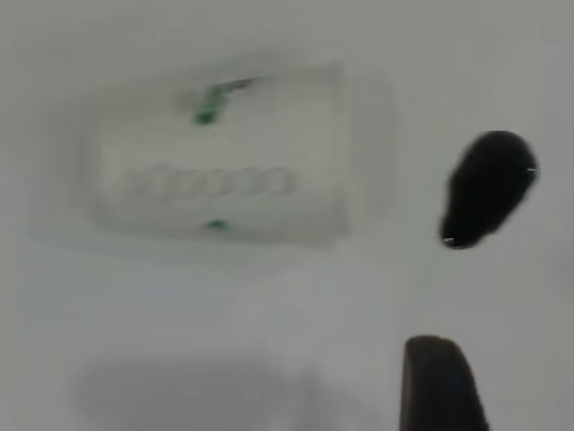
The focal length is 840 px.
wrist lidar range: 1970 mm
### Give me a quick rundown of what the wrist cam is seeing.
A pale cup-like object with green markings lies on its side on a plain light surface, with a glossy black blob-shaped thing nearby. Another dark shape, possibly a gripper finger, pokes in from the bottom edge. The image is blurry and there are soft shadows on the surface.

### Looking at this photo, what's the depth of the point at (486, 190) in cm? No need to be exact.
about 46 cm

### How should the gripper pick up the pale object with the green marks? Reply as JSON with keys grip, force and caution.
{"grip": "pinch across the sides of the body", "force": "light", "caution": "it looks like a cup and may crush or roll"}

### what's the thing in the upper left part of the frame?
a white cup-like object on its side

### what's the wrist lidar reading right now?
The wrist lidar reads 1970 mm.

